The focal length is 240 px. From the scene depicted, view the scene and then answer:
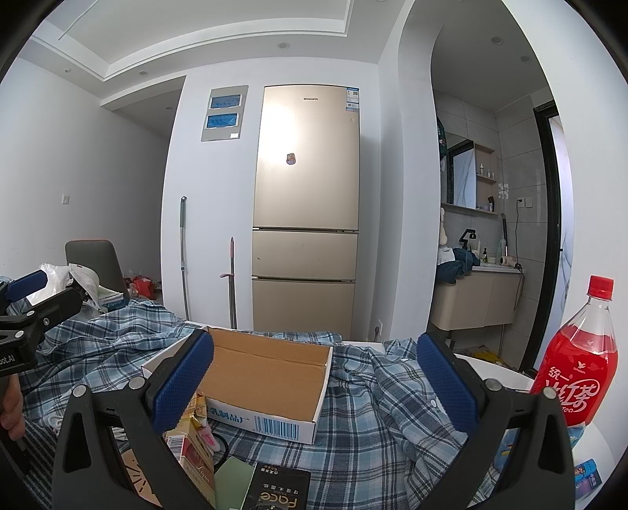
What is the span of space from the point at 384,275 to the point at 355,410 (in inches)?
51.78

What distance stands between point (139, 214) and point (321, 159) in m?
2.949

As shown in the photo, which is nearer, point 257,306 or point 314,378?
point 314,378

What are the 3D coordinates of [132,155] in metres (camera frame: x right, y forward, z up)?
(-2.473, 2.361, 1.459)

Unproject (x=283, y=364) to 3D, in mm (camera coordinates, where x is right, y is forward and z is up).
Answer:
(-51, 386, -175)

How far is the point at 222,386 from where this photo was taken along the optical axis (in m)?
0.301

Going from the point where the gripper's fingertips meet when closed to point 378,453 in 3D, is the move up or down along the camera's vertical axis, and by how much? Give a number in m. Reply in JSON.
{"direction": "down", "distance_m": 0.171}

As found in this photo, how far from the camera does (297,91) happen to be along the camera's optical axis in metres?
1.074

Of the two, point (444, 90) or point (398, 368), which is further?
point (444, 90)

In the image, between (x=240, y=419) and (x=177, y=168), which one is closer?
(x=240, y=419)

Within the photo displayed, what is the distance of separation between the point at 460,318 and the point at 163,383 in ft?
5.310

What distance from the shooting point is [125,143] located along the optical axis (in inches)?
85.44

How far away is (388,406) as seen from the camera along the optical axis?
24.6cm

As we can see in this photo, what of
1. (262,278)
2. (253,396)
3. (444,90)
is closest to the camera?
(253,396)

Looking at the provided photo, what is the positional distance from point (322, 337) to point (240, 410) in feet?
1.020

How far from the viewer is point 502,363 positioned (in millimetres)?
1426

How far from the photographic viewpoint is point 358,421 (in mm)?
251

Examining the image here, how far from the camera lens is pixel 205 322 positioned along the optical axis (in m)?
1.769

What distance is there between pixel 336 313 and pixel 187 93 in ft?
7.059

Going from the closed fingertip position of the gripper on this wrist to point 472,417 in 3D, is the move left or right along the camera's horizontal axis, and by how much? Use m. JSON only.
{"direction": "right", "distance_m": 0.051}

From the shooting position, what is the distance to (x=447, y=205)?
160.4 cm

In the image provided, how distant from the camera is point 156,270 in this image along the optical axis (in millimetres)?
3140

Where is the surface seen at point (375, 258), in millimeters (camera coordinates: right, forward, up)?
(453, 1722, 24)

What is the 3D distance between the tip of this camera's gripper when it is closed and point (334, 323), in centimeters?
114.1

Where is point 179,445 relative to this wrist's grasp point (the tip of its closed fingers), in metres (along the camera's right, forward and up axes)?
(-0.106, -0.004, -0.107)

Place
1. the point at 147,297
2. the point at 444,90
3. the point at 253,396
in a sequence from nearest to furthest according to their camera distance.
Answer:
the point at 253,396, the point at 444,90, the point at 147,297

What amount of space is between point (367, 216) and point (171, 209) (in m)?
1.519
